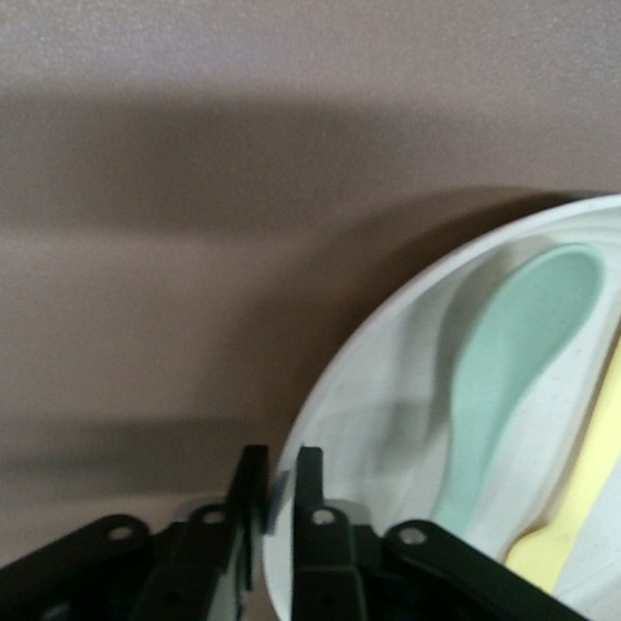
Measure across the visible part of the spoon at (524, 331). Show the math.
Actual span ~ 8.2 cm
Opposite edges: (445, 467), (575, 244)
Apparent span = sqrt((575 - 445)**2 + (467 - 244)**2) = 258 px
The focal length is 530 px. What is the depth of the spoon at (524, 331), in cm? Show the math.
Distance from the camera = focal length * actual span / apparent span = 530 * 8.2 / 258 = 16.8 cm
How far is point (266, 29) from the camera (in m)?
0.127
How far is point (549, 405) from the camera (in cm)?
18.7
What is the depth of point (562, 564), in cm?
21.4
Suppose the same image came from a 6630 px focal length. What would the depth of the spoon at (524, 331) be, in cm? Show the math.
Distance from the camera = focal length * actual span / apparent span = 6630 * 8.2 / 258 = 210.7 cm
